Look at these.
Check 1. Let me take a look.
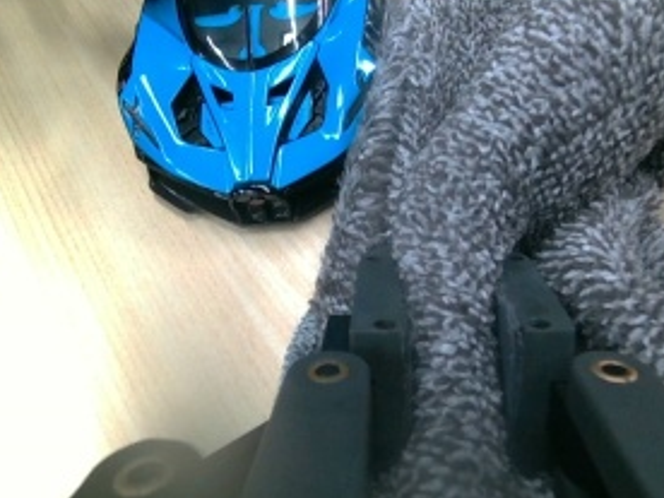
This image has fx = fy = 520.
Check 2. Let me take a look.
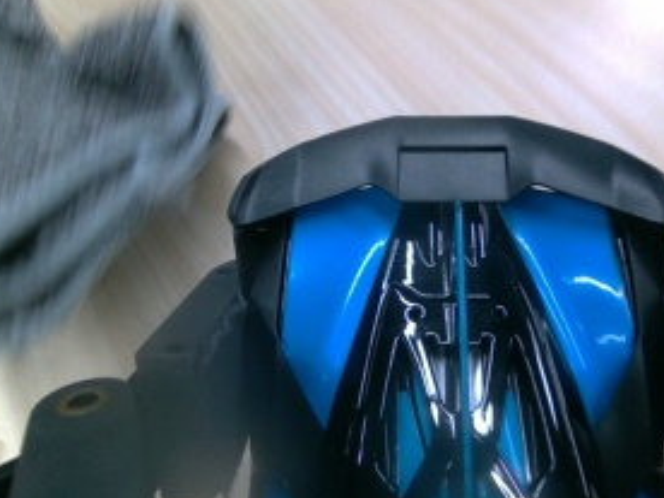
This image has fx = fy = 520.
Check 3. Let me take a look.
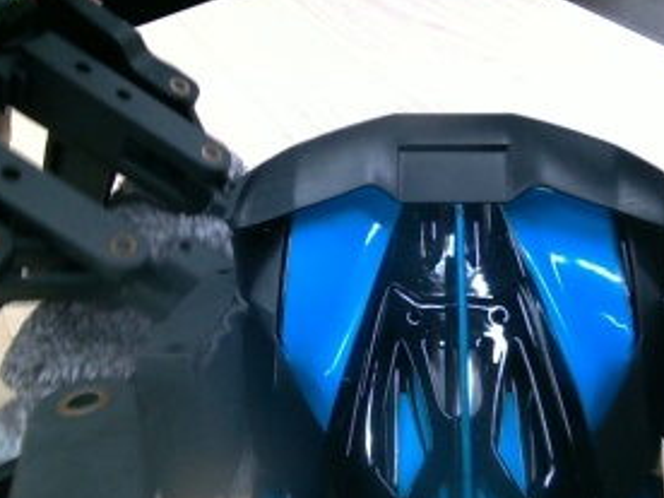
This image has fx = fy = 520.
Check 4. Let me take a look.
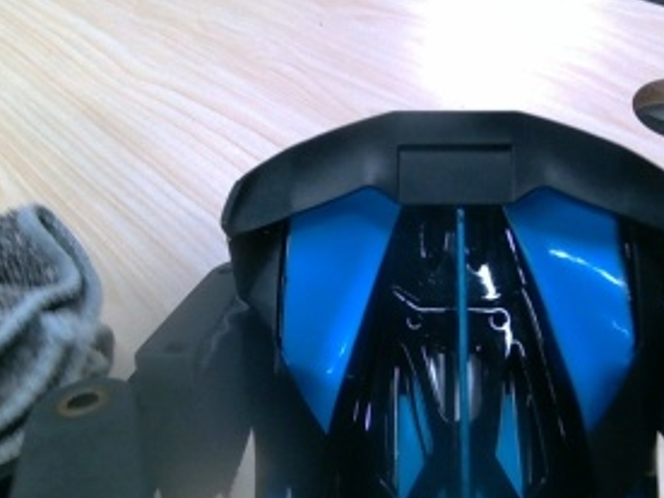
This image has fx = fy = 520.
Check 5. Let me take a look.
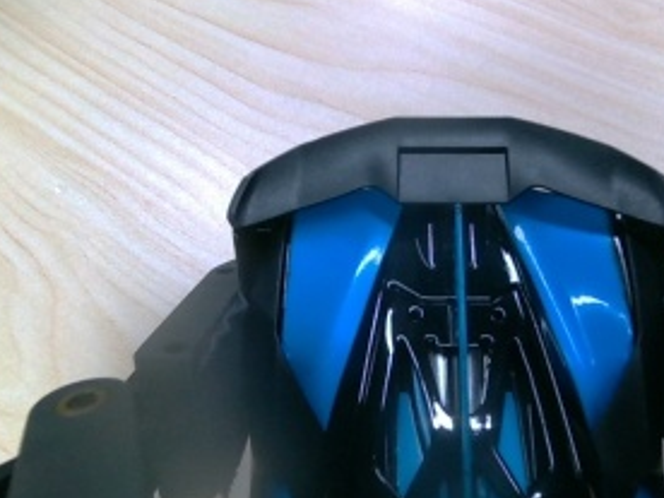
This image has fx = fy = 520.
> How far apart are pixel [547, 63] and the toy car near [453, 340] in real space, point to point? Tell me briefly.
Estimated: 0.116 meters.
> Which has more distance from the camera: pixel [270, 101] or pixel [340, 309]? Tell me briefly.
Pixel [270, 101], by depth.
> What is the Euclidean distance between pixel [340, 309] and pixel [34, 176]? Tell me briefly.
About 0.132 meters.
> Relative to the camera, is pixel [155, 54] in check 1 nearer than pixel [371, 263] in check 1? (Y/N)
N.
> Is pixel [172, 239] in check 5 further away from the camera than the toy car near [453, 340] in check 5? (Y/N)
Y.
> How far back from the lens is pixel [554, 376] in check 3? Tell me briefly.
0.069 meters or so.
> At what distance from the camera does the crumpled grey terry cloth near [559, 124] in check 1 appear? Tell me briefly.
Depth: 0.076 meters.
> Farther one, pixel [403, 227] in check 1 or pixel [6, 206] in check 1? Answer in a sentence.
I'd go with pixel [6, 206] in check 1.
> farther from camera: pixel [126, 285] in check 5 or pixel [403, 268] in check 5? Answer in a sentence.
That's pixel [126, 285] in check 5.
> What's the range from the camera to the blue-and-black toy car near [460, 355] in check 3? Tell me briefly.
0.072 meters from the camera.
